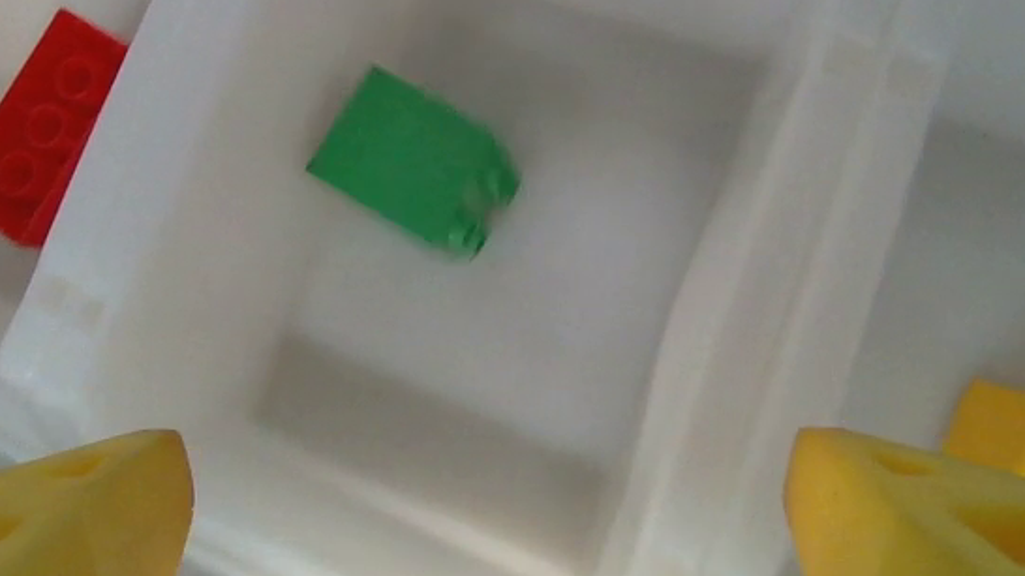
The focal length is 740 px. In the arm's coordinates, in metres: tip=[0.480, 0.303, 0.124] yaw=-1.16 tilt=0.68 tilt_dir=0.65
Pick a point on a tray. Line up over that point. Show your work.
Tray: pixel (823, 106)
Where the gripper would land: (562, 401)
Gap right in the image ≈ 0.051 m
Gap up in the image ≈ 0.053 m
Image right, in the arm's axes = (cos(yaw), sin(yaw)) = (cos(-1.16), sin(-1.16)) = (0.399, -0.917)
Image up, in the arm's axes = (-sin(yaw), cos(yaw)) = (0.917, 0.399)
Move = gap right * image right + gap up * image up = 0.051 * (0.399, -0.917) + 0.053 * (0.917, 0.399) = (0.069, -0.026) m
New position = tip + move = (0.480, 0.303) + (0.069, -0.026) = (0.549, 0.277) m
Distance to move = sqrt(0.069^2 + (-0.026)^2) = 0.074 m
Lined up before moving (within 0.02 m)? 0.074 >= 0.02, so no
